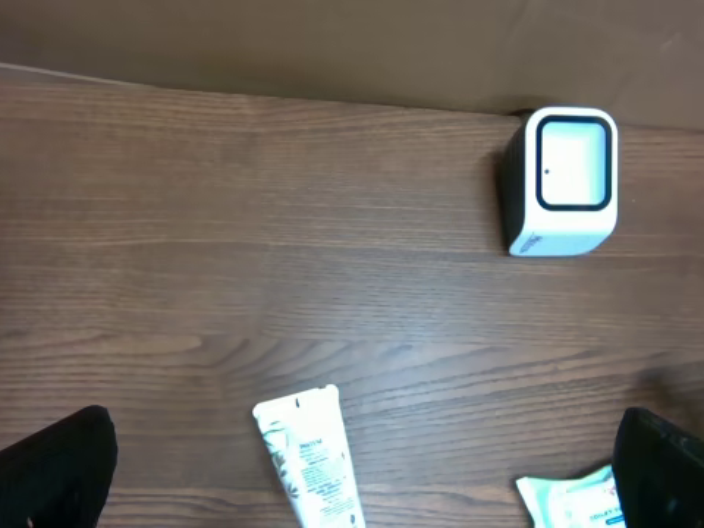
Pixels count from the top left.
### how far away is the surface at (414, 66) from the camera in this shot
46.4 cm.

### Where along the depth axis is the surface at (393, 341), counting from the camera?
43.9 cm.

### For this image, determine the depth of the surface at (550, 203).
42.1 cm.

